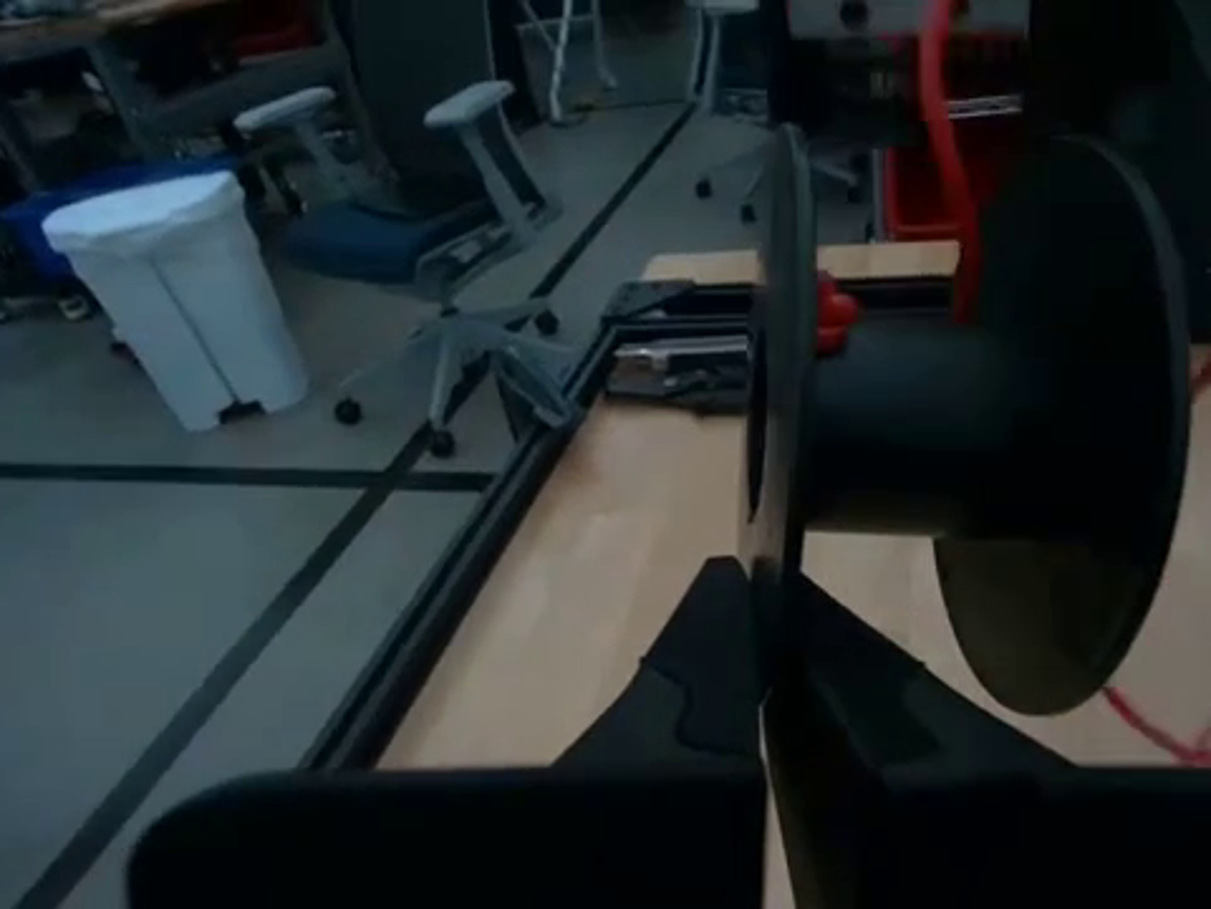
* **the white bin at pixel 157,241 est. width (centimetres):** 38.4
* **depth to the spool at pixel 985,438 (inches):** 4.1
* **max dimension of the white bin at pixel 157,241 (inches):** 24.3
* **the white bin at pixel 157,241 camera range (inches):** 76.3
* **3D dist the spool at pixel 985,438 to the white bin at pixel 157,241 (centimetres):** 231.9
